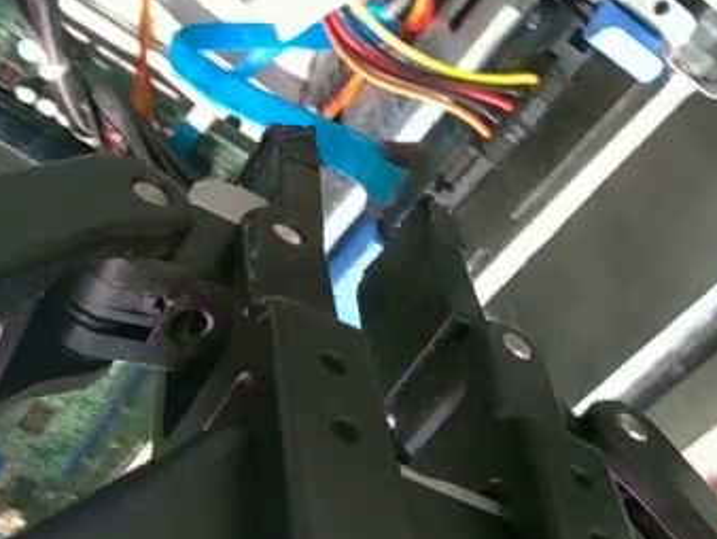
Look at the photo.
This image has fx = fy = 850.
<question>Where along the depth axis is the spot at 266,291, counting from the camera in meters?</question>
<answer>0.104 m.</answer>
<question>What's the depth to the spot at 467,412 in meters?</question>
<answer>0.112 m.</answer>
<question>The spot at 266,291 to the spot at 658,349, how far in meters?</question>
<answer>0.138 m.</answer>
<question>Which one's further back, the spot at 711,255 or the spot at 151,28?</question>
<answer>The spot at 151,28.</answer>
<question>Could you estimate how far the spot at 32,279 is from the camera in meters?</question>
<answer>0.087 m.</answer>
